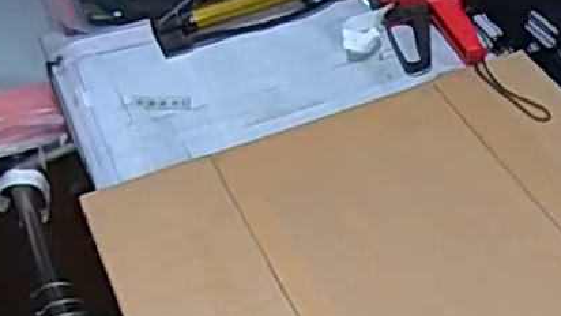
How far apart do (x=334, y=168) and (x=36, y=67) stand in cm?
45.2

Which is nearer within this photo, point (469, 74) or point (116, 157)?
point (116, 157)

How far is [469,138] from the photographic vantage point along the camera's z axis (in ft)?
2.589

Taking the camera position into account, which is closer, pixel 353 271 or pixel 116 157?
pixel 353 271

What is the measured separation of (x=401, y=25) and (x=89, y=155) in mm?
387

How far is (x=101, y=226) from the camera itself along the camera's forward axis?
73.9 cm

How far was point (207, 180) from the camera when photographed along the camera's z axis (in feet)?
2.533

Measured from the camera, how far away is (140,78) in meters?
0.882

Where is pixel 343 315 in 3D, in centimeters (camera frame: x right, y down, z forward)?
(5.3, 13.1, 68.5)

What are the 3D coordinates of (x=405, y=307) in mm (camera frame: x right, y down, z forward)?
(106, 126, 690)

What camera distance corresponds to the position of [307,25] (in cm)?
97.0

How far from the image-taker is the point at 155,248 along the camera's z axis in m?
0.723

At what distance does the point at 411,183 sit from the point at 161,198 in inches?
9.18

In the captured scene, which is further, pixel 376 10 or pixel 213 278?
pixel 376 10

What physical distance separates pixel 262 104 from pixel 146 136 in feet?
0.417

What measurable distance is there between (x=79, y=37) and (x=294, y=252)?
38.5 centimetres

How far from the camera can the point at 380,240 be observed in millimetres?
728

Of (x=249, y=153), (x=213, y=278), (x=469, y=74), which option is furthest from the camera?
(x=469, y=74)

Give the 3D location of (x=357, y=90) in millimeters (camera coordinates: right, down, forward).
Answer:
(85, -74, 890)

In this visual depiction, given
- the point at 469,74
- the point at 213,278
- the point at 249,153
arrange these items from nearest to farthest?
the point at 213,278 < the point at 249,153 < the point at 469,74

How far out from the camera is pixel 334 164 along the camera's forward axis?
2.554 ft

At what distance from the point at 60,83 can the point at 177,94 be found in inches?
5.16

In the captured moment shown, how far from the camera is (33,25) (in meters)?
1.059
